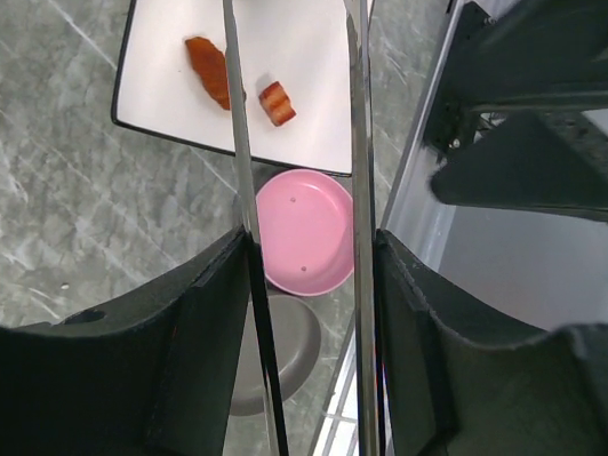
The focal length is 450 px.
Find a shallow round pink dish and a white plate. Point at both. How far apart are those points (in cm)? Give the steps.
Shallow round pink dish: pixel (305, 209), depth: about 42.2 cm
White plate: pixel (293, 36), depth: about 41.5 cm
Offset in the image plane: about 16.2 cm
Depth offset = 42.2 - 41.5 = 0.7 cm
Distance = sqrt(offset in the image plane^2 + depth offset^2) = sqrt(16.2^2 + 0.7^2) = 16.2 cm
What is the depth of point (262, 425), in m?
0.40
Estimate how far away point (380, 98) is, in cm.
48.2
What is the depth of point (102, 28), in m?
0.34
